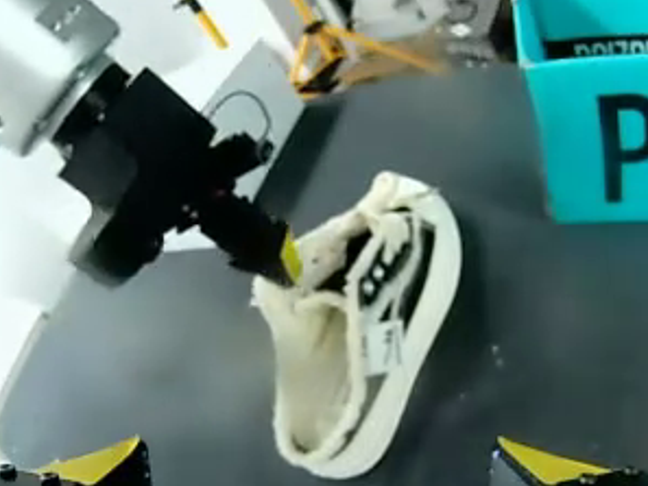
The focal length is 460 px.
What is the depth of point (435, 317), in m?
0.352
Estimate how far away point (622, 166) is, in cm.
28.0
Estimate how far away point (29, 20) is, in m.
0.165
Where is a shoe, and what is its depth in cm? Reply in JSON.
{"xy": [356, 325], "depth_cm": 29.1}
